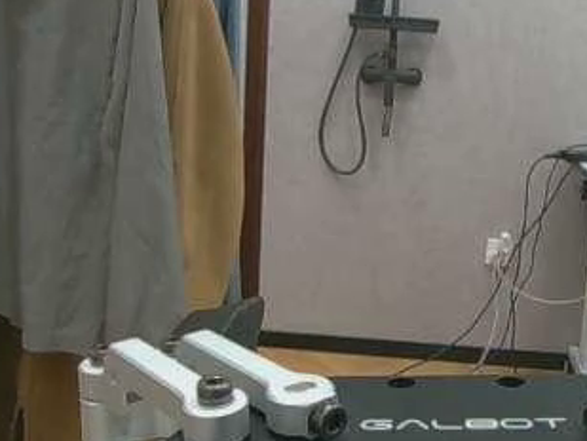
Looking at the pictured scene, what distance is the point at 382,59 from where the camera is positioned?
2.343 meters

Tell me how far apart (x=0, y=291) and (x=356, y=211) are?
154.2cm

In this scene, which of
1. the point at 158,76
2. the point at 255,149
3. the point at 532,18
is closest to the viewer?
the point at 158,76

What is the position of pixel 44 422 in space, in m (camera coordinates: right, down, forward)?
(-0.331, 0.270, 1.102)

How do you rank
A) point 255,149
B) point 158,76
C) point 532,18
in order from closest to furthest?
1. point 158,76
2. point 255,149
3. point 532,18

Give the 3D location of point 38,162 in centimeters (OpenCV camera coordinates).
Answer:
(-32.9, -7.9, 103.1)

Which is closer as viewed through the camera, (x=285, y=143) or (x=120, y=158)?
(x=120, y=158)

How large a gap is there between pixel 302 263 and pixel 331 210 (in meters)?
0.210

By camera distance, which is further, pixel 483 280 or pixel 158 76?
pixel 483 280

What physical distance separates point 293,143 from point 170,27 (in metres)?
1.488

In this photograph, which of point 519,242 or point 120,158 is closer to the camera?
point 120,158

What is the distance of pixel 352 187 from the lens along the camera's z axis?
2.510 meters

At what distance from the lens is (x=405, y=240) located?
251.9cm

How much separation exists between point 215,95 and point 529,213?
1.604 m

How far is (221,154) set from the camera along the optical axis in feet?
3.603

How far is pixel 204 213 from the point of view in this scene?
1.112 metres

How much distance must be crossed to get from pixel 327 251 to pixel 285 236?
151mm

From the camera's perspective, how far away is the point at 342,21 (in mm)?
2391

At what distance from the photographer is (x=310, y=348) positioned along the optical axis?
8.700 feet

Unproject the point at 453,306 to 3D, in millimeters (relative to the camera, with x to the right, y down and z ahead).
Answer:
(545, 294, 2542)

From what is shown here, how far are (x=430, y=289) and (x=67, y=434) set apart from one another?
1642 mm

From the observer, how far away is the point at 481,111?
2.376 meters

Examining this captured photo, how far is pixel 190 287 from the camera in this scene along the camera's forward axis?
43.59 inches
